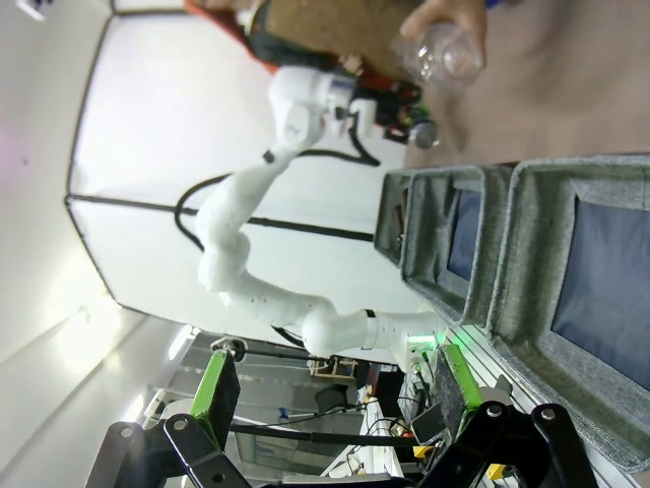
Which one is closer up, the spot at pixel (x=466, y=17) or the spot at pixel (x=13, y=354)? The spot at pixel (x=466, y=17)
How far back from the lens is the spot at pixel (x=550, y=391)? 1.0 ft
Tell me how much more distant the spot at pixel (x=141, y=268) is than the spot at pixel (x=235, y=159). 1.1 ft
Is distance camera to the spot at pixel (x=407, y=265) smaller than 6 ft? Yes
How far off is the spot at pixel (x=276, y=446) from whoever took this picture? 9.2 ft
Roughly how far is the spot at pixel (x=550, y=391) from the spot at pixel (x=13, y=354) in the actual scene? 7.1 ft
